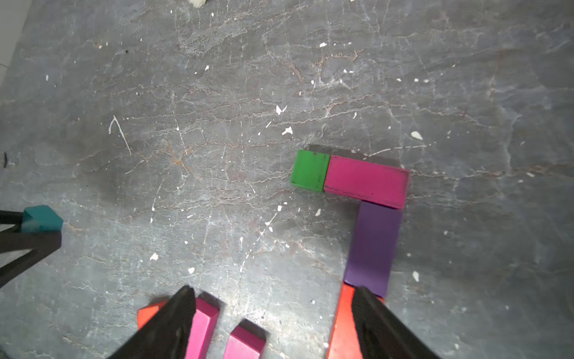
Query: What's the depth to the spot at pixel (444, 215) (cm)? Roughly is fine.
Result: 15 cm
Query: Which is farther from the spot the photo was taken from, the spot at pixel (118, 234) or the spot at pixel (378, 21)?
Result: the spot at pixel (118, 234)
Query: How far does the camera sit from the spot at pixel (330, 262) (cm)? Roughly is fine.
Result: 17 cm
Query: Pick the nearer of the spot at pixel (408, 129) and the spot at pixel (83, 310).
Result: the spot at pixel (408, 129)
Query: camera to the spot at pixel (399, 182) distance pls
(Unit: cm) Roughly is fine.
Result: 15 cm
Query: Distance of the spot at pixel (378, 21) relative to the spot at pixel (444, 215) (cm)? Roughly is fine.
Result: 17 cm
